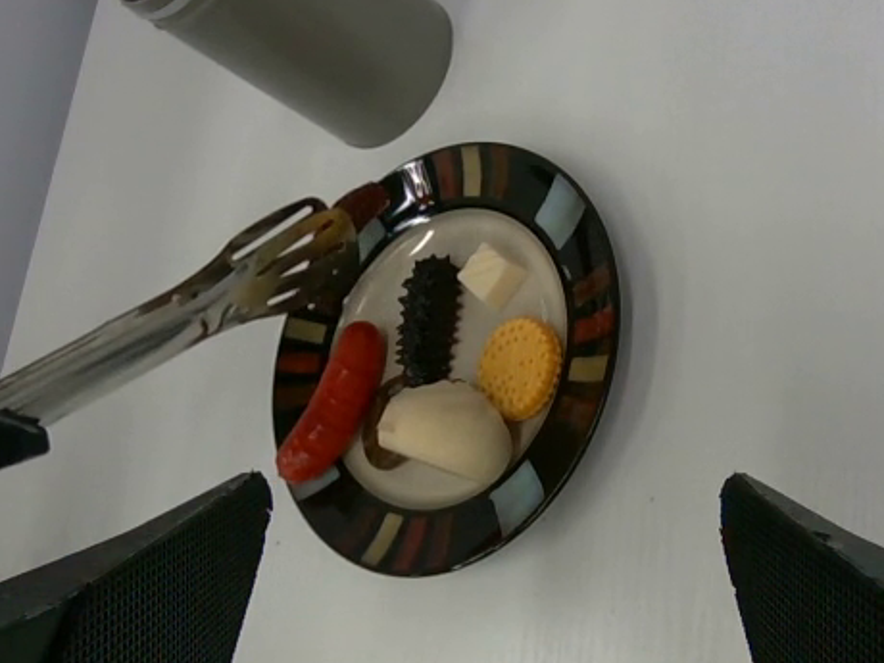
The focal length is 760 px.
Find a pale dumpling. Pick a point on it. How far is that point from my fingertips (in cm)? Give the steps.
Where the fingertips would meet: pixel (488, 481), depth: about 14.9 cm
Pale dumpling: pixel (444, 425), depth: about 31.8 cm
Ahead = object depth - fingertip depth = 31.8 - 14.9 = 16.9 cm
Right of the fingertips: about -2.3 cm
Down from the fingertips: about -0.1 cm
Total distance = sqrt(ahead^2 + right^2 + down^2) = sqrt(16.9^2 + (-2.3)^2 + (-0.1)^2) = 17.1 cm
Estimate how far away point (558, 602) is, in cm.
33.4
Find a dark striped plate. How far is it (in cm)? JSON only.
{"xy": [479, 179], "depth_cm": 39.3}
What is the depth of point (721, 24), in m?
0.352
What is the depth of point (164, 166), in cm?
64.1
